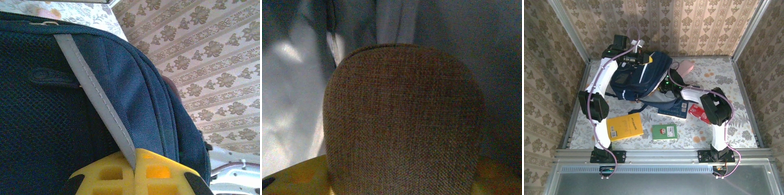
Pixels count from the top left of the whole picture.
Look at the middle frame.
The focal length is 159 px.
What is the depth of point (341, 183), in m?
0.067
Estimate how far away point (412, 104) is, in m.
0.061
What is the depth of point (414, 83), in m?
0.061
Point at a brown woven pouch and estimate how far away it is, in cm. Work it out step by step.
Position in the image: (404, 117)
Edge pixels: (323, 119), (485, 119)
Size in pixels = 485 - 323 = 162 px
Physical size ~ 6.5 cm
Distance from the camera = focal length * physical size / size in pixels = 159 * 6.5 / 162 = 6.4 cm
